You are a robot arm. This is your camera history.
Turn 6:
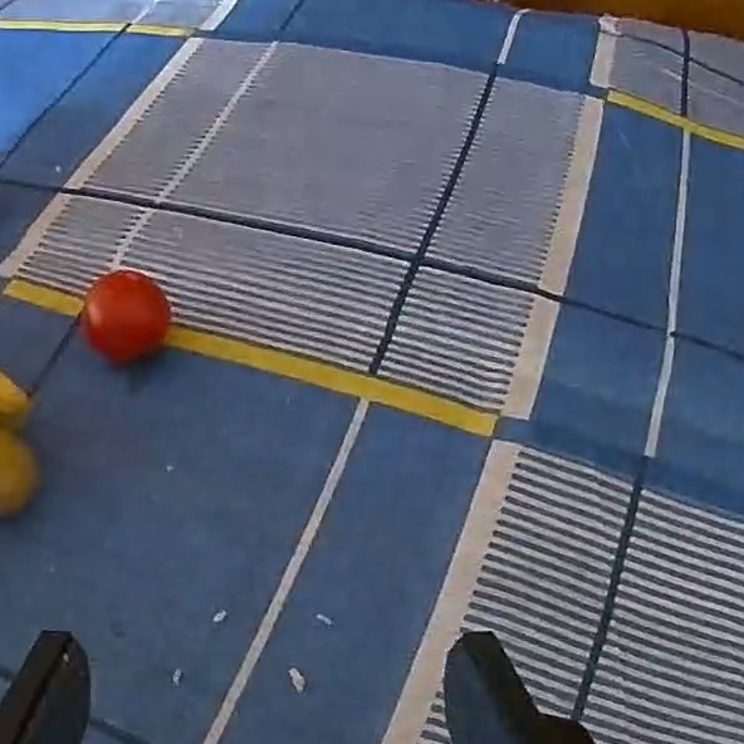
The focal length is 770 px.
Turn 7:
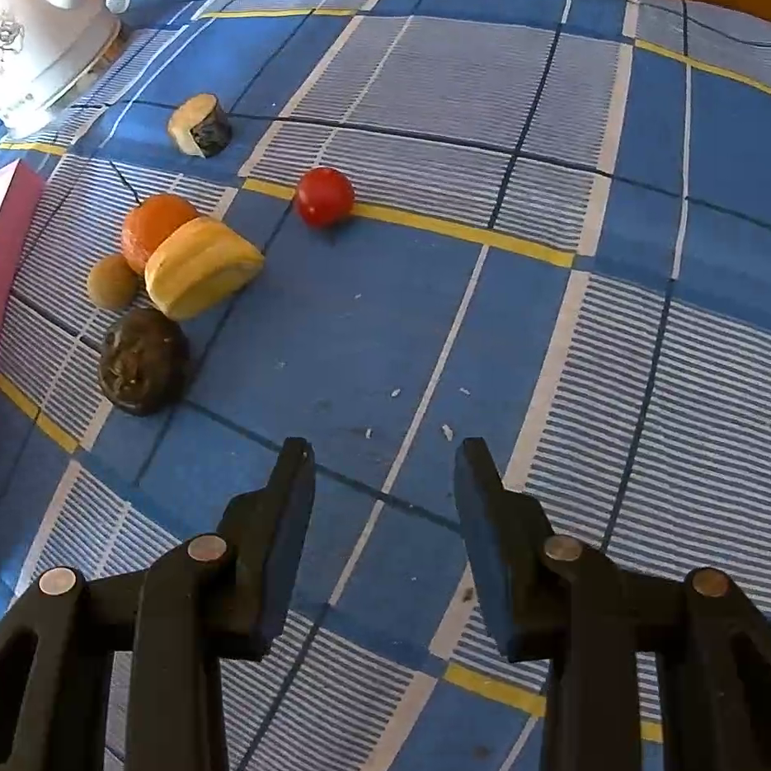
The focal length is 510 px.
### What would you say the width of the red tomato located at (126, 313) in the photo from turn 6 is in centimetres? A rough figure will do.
3 cm

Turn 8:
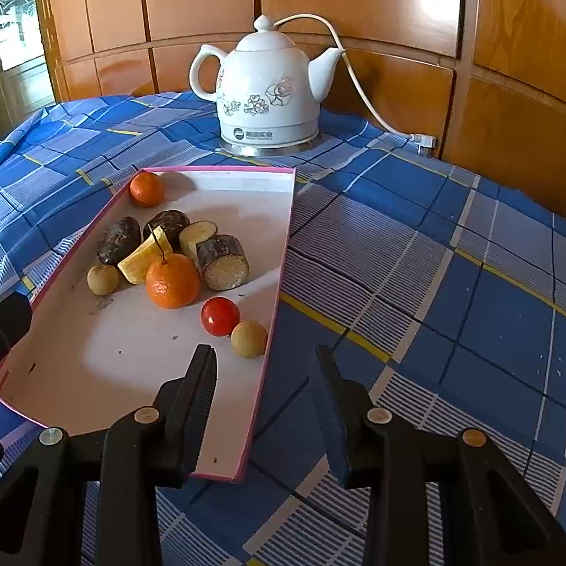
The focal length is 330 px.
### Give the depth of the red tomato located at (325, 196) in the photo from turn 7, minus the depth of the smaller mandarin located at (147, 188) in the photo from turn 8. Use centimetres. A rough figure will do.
-12 cm

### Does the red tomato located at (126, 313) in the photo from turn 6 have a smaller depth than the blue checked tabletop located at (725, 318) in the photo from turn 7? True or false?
false

